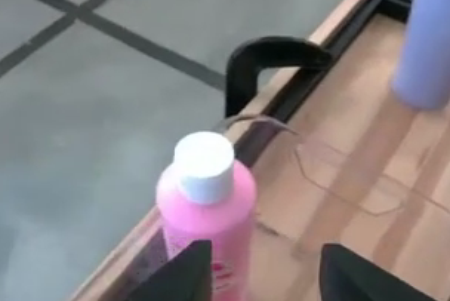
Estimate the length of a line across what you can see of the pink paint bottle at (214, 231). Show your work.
Actual span ≈ 4.4 cm
Opposite edges: (163, 231), (252, 231)
Span in pixels = 252 - 163 = 89 px
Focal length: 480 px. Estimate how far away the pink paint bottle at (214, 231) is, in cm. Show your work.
Depth = focal length × actual span / span in pixels = 480 × 4.4 / 89 = 23.7 cm
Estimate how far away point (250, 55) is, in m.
0.452
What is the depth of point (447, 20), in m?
0.376
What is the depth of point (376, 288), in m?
0.080
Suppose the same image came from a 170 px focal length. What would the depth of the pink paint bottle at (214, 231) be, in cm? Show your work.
Depth = focal length × actual span / span in pixels = 170 × 4.4 / 89 = 8.4 cm
